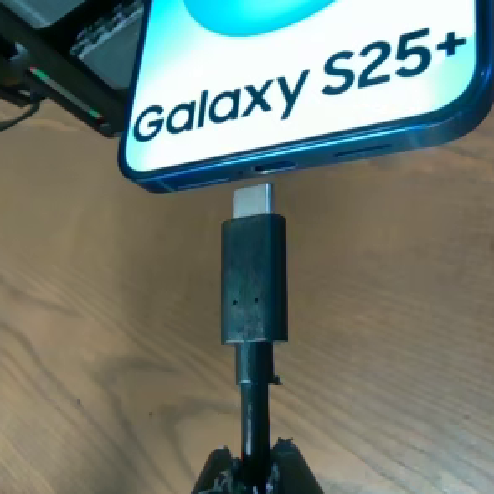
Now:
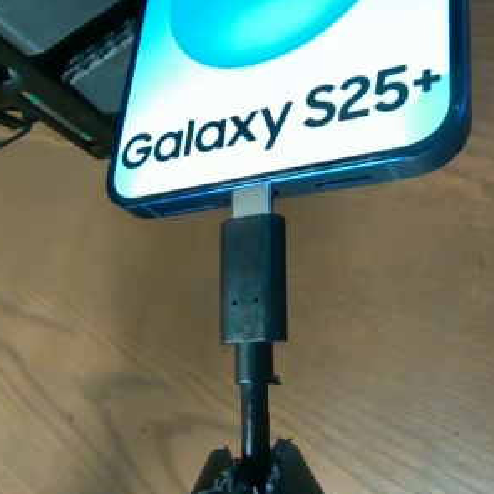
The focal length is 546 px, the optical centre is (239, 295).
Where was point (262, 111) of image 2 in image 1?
[277, 80]
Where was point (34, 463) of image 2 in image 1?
[43, 446]
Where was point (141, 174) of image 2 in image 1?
[153, 147]
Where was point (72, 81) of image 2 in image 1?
[81, 55]
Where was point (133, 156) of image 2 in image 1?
[144, 129]
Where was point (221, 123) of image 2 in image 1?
[236, 93]
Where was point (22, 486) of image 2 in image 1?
[32, 469]
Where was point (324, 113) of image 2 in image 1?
[342, 80]
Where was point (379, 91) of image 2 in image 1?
[400, 56]
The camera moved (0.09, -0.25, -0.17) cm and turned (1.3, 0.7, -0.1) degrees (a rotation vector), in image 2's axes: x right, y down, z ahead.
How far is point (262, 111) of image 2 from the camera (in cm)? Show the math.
Same point in image 1: (277, 80)
Lens distortion: small
With the camera's turn undone = (277, 80) rotated by (-1.3, -0.7, 0.1) degrees = (270, 94)
Shift in y = 94 - 111 = -17 px
Pixels from centre = 94 - 295 = -201 px
Depth = (focal length * move down - pixels from centre * move ahead) / shift = (546 * (-0.25) - (-201) * (-0.17)) / (-17) = (-136.5 - 34.17) / (-17) = -170.67 / (-17) = 10.0 cm
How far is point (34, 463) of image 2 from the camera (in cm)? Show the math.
Same point in image 1: (43, 446)
Lens distortion: small
With the camera's turn undone = (43, 446) rotated by (-1.3, -0.7, 0.1) degrees = (34, 460)
Shift in y = 460 - 463 = -3 px, too small to triangulate
Estimated depth: about 49.8 cm
